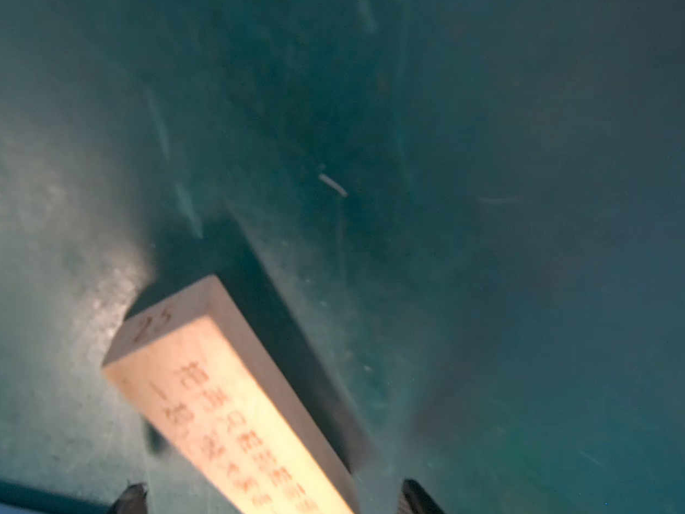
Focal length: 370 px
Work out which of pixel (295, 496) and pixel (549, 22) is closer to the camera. pixel (549, 22)
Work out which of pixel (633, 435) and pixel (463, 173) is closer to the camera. pixel (463, 173)
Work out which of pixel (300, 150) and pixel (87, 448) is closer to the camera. pixel (300, 150)
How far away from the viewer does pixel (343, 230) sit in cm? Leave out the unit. 7.5
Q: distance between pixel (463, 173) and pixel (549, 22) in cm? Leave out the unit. 2.4
